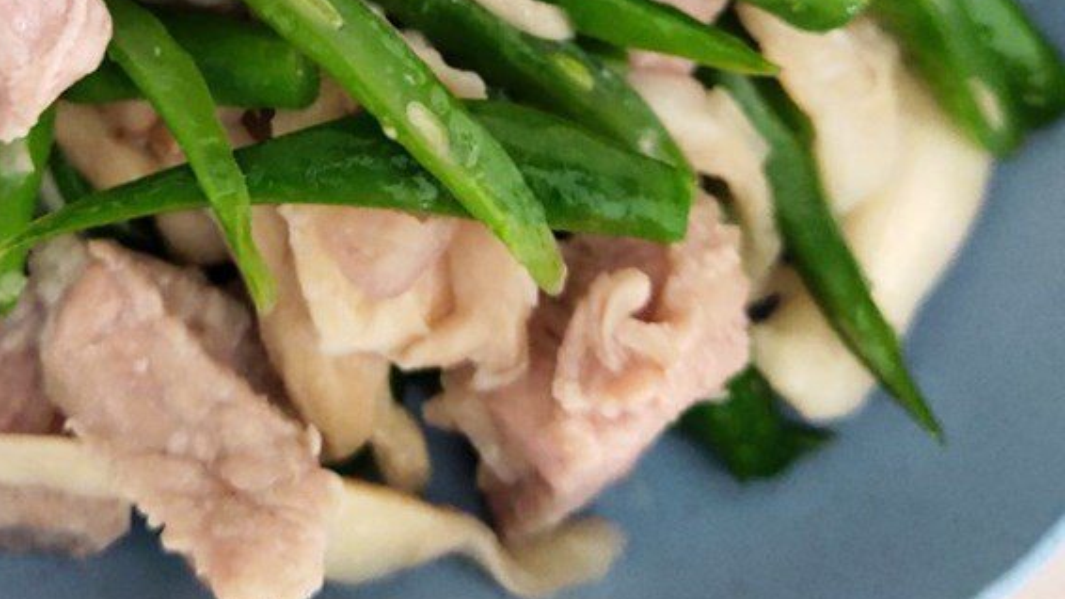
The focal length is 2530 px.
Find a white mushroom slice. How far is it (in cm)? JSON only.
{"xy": [887, 259], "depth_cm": 26.3}
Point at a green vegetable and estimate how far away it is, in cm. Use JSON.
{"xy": [403, 185], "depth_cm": 23.6}
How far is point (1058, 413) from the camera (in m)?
0.26
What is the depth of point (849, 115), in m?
0.26
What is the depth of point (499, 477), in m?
0.26
